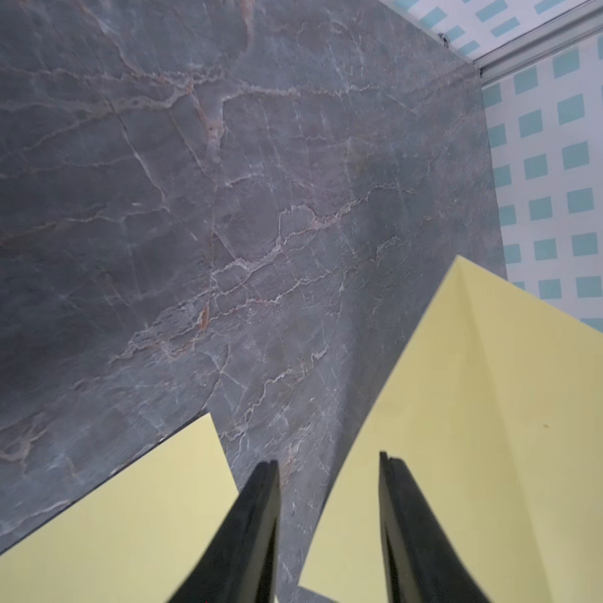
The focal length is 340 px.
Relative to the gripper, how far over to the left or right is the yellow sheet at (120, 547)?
0.072 m to the left
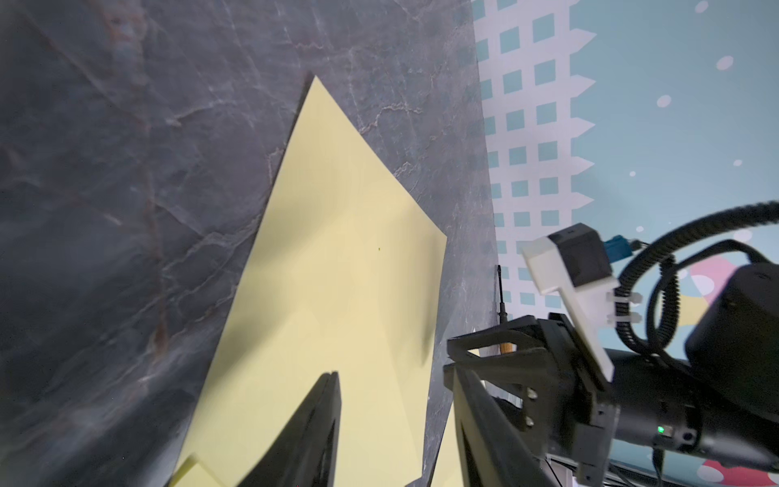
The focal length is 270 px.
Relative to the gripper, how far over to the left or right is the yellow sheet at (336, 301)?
0.029 m to the left
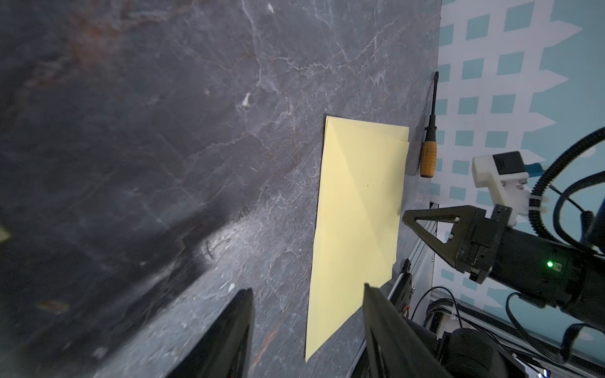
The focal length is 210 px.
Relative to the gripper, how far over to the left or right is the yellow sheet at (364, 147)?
0.057 m to the right
